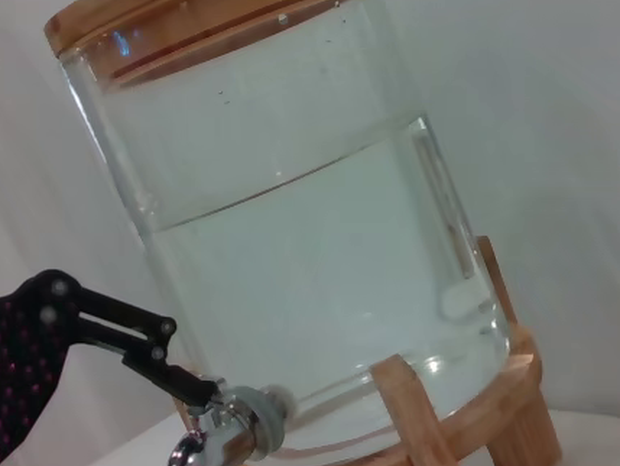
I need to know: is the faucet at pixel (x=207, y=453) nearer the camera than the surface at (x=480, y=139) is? yes
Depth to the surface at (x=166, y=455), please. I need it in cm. 85.7 centimetres
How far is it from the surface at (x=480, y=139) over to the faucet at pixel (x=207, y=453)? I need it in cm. 27.5 centimetres
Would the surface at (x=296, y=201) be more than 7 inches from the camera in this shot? yes
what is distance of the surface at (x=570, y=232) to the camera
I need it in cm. 53.0 centimetres
